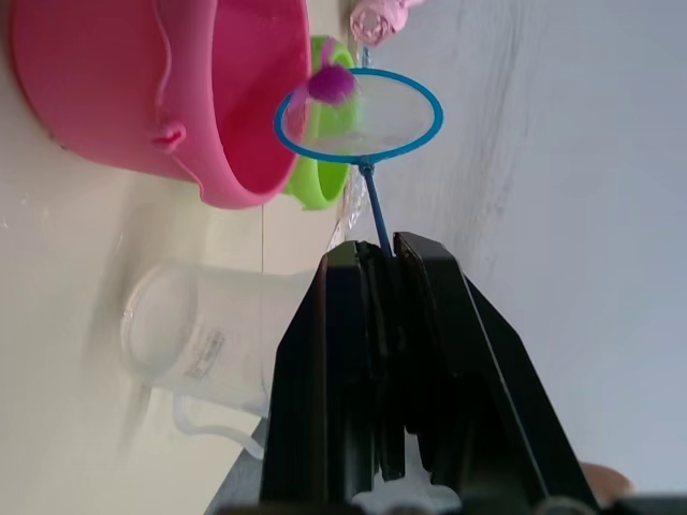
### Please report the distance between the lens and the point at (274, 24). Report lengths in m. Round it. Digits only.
0.21

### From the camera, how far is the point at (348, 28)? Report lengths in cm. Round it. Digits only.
58

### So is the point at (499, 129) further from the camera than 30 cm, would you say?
Yes.

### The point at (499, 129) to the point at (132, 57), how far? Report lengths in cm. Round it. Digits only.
63

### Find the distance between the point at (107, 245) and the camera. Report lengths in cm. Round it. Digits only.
22

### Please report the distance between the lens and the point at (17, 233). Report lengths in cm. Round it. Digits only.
17

